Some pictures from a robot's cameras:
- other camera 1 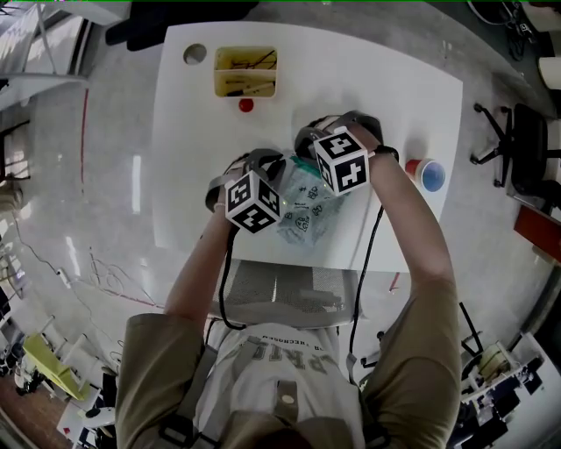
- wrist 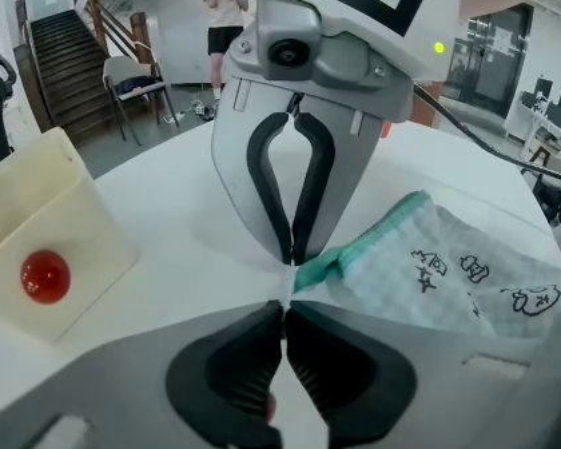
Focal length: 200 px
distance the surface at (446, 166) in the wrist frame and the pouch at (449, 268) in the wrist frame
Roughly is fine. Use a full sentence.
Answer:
The distance from the surface at (446, 166) in the wrist frame to the pouch at (449, 268) in the wrist frame is 207 millimetres.
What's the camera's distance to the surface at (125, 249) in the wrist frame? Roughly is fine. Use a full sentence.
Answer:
Along the camera's viewing axis, the surface at (125, 249) in the wrist frame is 130 millimetres out.
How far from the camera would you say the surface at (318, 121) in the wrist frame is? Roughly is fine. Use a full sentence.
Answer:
Relative to the camera, the surface at (318, 121) in the wrist frame sits at a depth of 109 millimetres.
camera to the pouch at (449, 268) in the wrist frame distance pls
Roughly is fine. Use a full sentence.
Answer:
In camera coordinates, the pouch at (449, 268) in the wrist frame has a depth of 125 millimetres.
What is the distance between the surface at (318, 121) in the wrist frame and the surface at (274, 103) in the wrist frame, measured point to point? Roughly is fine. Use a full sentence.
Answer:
The segment joining the surface at (318, 121) in the wrist frame and the surface at (274, 103) in the wrist frame has a length of 28 millimetres.
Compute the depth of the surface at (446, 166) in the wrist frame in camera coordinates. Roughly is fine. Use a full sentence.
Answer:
Judging by eye, the surface at (446, 166) in the wrist frame is 243 millimetres from the camera.
